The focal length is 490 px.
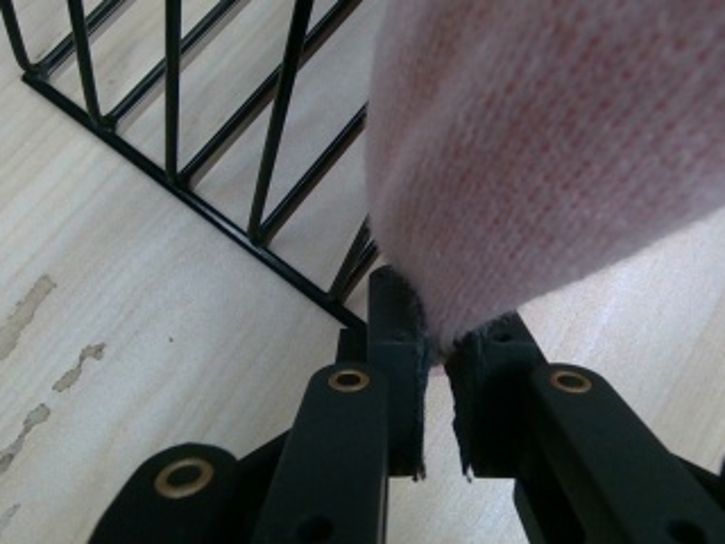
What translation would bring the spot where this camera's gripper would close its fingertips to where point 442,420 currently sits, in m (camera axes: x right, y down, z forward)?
(0.009, 0.037, 0.034)

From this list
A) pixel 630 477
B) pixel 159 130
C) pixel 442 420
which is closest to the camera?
pixel 630 477

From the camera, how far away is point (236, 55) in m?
0.176

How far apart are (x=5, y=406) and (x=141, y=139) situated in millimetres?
93

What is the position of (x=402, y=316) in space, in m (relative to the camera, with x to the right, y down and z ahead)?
(0.007, 0.008, 0.088)

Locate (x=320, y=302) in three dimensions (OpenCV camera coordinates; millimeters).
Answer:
(-13, 10, 157)

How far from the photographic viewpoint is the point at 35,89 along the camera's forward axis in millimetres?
170

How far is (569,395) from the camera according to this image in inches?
2.69

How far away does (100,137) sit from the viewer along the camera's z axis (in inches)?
6.56

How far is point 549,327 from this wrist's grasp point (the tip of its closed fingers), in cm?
6.7

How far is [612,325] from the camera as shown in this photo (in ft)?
0.527

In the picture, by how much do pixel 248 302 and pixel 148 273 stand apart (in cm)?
3.3

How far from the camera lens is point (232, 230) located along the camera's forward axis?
0.526 ft

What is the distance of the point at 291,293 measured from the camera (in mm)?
160

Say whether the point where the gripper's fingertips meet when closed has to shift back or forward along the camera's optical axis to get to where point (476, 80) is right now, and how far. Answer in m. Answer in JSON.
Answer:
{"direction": "back", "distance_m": 0.050}

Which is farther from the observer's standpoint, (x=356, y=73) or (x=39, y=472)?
(x=356, y=73)

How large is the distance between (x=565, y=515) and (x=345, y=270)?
106 millimetres

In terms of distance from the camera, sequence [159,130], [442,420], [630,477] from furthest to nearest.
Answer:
[159,130]
[442,420]
[630,477]

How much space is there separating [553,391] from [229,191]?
5.04 inches

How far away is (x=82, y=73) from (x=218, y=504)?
0.140 m

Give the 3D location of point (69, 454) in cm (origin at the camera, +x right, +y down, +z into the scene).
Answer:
(-8.7, 5.4, 14.9)

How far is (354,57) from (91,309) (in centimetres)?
12.2

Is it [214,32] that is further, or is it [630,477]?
[214,32]

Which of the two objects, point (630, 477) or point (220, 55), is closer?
point (630, 477)

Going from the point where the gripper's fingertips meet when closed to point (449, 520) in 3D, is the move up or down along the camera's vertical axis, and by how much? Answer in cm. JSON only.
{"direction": "down", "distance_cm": 6.8}

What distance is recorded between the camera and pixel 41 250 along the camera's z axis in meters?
0.160

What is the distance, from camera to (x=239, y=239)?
0.160 m
